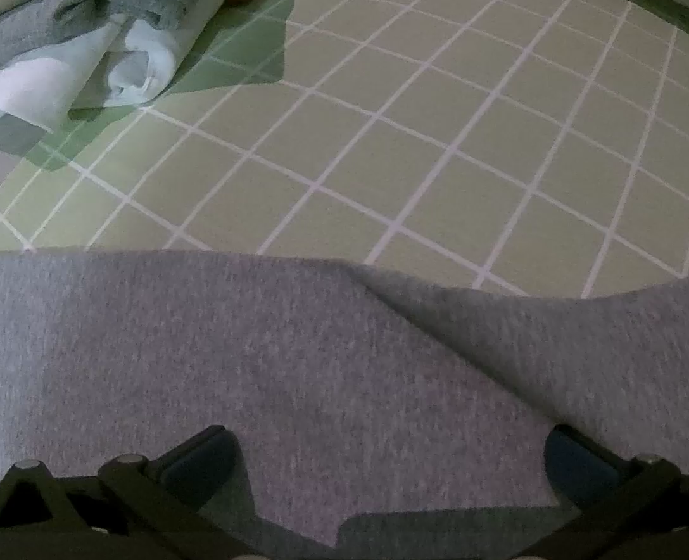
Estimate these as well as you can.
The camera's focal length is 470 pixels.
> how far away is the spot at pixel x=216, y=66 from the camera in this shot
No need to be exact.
Seen from the camera, the spot at pixel x=216, y=66 lies at a depth of 0.23 m.
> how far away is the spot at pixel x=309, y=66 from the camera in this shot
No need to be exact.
Seen from the camera, the spot at pixel x=309, y=66 lies at a depth of 0.22 m.
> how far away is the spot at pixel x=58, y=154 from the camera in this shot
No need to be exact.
Seen from the camera, the spot at pixel x=58, y=154 lies at a depth of 0.22 m.
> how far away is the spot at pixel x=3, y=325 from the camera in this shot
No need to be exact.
Seen from the camera, the spot at pixel x=3, y=325 lies at a depth of 0.18 m.
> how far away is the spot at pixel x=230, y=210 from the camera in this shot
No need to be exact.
Seen from the camera, the spot at pixel x=230, y=210 lies at a depth of 0.19 m.
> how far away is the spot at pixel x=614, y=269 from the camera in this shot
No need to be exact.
Seen from the camera, the spot at pixel x=614, y=269 lies at a depth of 0.16 m.
